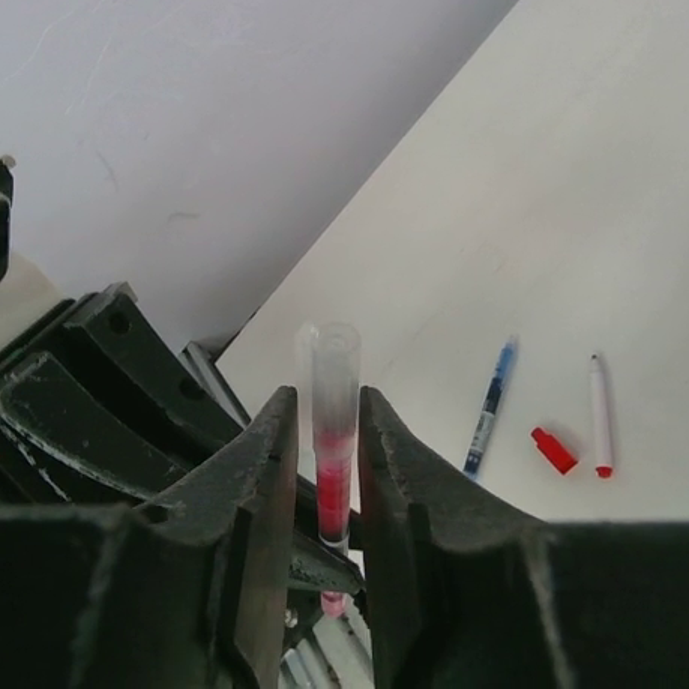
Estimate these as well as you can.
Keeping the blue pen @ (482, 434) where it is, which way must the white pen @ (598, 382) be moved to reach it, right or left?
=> left
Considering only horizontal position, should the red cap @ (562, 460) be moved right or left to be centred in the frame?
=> left
